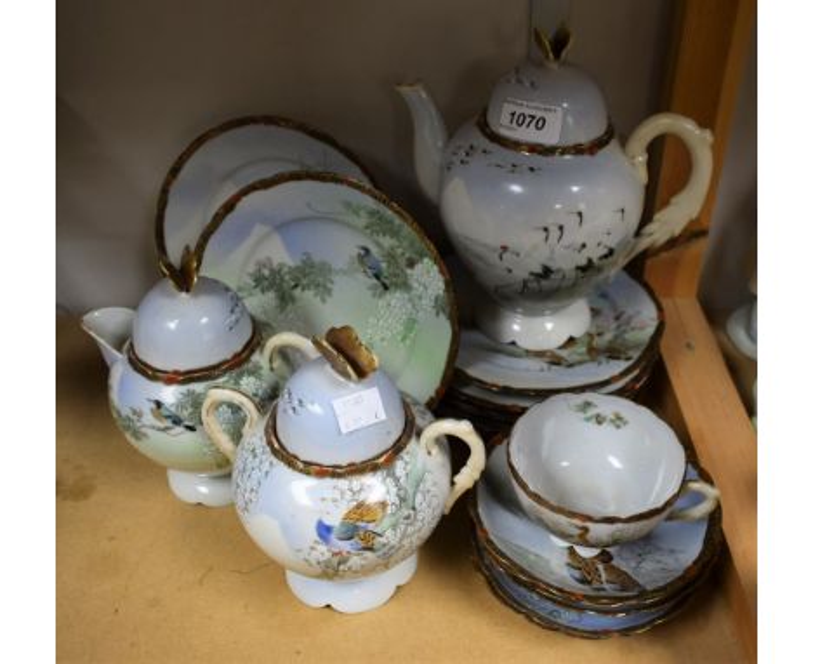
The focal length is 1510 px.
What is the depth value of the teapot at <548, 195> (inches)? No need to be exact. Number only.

34

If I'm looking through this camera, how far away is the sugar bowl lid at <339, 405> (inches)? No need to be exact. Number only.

30

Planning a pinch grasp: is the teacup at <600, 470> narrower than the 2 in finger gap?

no

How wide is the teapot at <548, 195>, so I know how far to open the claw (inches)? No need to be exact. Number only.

7

